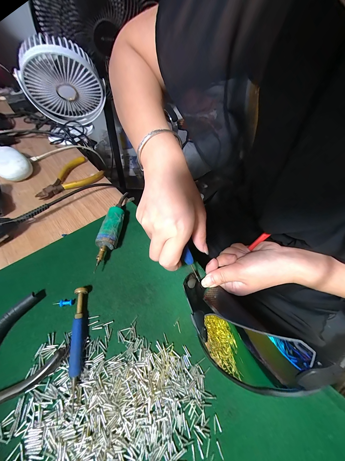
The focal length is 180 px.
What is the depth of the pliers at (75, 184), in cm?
34.2
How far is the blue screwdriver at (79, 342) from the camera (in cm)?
19.6
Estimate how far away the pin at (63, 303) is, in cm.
21.7
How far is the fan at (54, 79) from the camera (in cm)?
39.4
